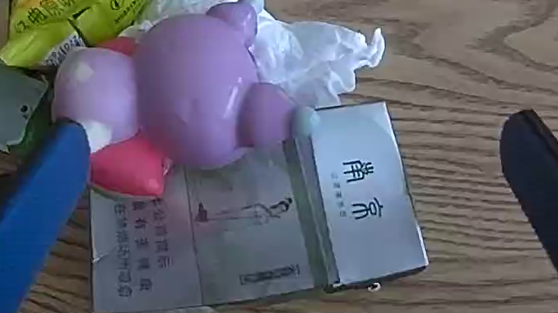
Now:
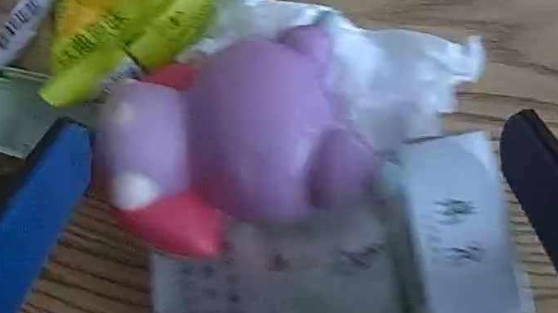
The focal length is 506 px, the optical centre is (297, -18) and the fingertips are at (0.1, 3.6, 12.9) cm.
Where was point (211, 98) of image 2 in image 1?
[155, 59]
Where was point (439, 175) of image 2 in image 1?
[344, 139]
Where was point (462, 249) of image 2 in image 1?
[364, 204]
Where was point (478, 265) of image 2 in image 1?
[378, 219]
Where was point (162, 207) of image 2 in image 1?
[113, 151]
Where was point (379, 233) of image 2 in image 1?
[289, 188]
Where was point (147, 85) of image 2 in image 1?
[98, 50]
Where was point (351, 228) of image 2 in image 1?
[265, 183]
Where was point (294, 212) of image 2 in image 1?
[225, 154]
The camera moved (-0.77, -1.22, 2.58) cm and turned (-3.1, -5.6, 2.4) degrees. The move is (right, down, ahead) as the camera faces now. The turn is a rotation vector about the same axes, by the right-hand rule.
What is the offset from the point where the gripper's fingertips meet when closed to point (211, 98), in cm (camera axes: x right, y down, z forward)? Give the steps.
Match in image 1: (155, 59)
Lens distortion: small
With the camera's turn undone = (155, 59) rotated by (3.1, 5.6, -2.4) degrees = (211, 34)
Parallax in y = 34 - 98 = -64 px
Pixels from centre = 34 - (-18) = 52 px
Depth = (focal length × move down - pixels from centre × move ahead) / parallax = (506 × (-1.22) - 52 × 2.58) / (-64) = (-617.32 - 134.16) / (-64) = -751.48 / (-64) = 11.7 cm
Right of the camera = (x - centre x) × depth / focal length = (211 - 297) × 11.7 / 506 = -2.0 cm
Down from the camera = (y - centre y) × depth / focal length = (98 - (-18)) × 11.7 / 506 = 2.7 cm
From the fingertips = (right, down, depth) - fingertips = (-2.0, 2.7, 11.7) - (0.1, 3.6, 12.9) = (-2.1, -0.9, -1.2) cm
Between the fingers? maybe
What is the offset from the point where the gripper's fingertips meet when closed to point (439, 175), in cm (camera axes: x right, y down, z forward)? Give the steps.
Match in image 1: (344, 139)
Lens distortion: too large to triangulate
Depth by eye ≈ 12.8 cm
Right of the camera ≈ 3.9 cm
Down from the camera ≈ 5.3 cm
From the fingertips = (right, down, depth) - fingertips = (3.9, 5.3, 12.8) - (0.1, 3.6, 12.9) = (3.8, 1.7, -0.1) cm
Between the fingers? maybe
